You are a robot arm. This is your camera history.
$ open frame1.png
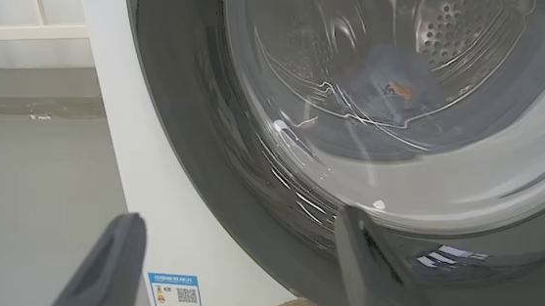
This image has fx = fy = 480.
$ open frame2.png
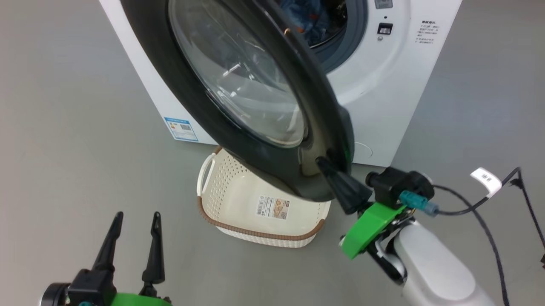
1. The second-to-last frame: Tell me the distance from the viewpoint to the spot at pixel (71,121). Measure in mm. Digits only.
1261
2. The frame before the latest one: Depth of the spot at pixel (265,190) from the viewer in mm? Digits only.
461
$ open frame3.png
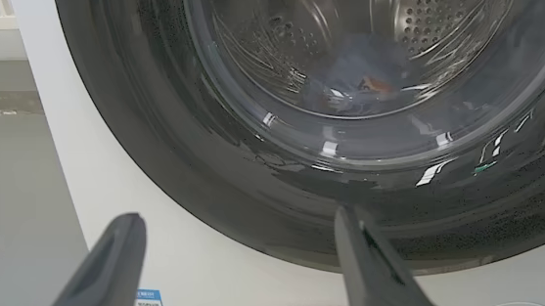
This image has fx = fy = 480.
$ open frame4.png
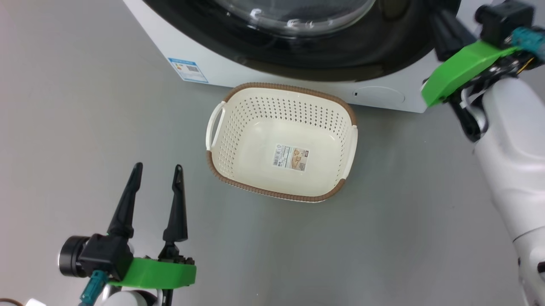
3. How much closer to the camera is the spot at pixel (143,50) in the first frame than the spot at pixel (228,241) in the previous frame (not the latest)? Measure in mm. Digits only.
80
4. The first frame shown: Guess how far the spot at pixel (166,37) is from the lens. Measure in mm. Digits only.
403
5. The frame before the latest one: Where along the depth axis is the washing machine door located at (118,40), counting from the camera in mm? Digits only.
355
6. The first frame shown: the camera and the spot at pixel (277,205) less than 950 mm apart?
yes
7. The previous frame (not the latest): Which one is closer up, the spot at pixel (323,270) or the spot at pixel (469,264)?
spot at pixel (469,264)
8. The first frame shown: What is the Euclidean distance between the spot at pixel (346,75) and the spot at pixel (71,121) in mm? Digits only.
1012
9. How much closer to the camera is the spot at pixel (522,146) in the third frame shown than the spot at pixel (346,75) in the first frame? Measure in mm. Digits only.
81
